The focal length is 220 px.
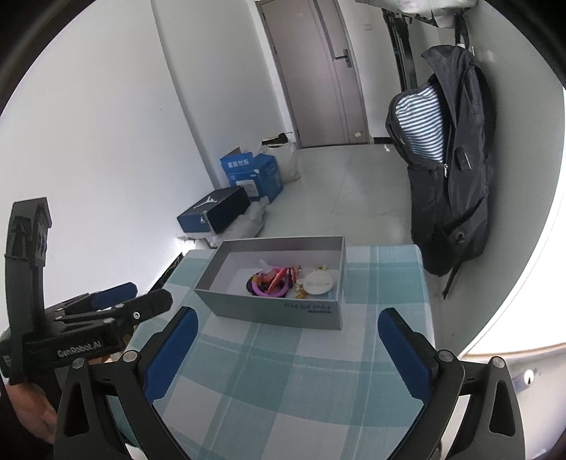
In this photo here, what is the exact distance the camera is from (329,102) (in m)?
1.95

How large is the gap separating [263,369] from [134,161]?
1.10 meters

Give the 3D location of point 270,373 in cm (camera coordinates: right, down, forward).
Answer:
(-2.2, 14.5, 21.8)

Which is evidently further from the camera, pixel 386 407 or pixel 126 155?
pixel 126 155

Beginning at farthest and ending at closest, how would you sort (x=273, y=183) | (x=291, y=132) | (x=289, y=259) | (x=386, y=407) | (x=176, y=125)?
1. (x=291, y=132)
2. (x=273, y=183)
3. (x=176, y=125)
4. (x=289, y=259)
5. (x=386, y=407)

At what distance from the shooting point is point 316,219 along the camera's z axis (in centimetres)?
120.3

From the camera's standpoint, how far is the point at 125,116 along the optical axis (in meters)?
0.70

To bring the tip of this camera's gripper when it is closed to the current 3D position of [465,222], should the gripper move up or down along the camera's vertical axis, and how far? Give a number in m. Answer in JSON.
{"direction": "up", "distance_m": 0.078}

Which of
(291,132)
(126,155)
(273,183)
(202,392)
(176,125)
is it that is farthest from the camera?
(291,132)

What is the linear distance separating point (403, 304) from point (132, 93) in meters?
1.35

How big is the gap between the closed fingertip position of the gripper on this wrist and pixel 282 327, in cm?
14.9

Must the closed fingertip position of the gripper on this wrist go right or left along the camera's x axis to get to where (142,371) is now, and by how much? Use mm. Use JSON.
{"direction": "left", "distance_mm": 52}

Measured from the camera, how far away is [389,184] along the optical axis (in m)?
1.32

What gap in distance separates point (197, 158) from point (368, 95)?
1.77m

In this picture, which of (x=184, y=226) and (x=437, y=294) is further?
(x=184, y=226)

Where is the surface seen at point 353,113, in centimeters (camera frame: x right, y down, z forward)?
(67.4, -140.2, 193.2)

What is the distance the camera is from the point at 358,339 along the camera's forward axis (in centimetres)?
22.3

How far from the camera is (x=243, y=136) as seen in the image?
160.9cm

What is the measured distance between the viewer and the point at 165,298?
0.15 meters

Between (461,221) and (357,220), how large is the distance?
2.642ft

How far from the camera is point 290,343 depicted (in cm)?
24.2

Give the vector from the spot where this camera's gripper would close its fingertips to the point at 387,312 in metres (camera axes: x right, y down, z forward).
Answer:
(0.046, -0.004, -0.035)

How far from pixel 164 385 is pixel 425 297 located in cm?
27.9

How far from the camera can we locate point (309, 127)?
2220 mm

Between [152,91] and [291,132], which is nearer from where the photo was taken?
[152,91]

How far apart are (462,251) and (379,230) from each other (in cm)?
69.1

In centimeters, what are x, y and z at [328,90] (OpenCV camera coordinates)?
(41.1, -163.9, 184.7)
